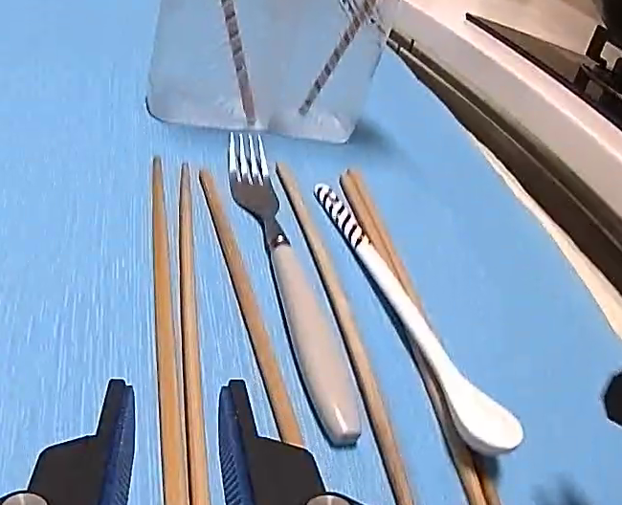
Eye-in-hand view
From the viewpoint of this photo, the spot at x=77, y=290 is 22 cm away.
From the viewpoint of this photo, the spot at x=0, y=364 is 18 cm away.
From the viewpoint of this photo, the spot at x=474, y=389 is 22 cm away.
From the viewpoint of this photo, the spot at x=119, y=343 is 20 cm away.
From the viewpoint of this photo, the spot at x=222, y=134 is 36 cm away.
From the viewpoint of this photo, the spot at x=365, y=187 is 35 cm away.
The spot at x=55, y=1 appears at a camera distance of 47 cm.
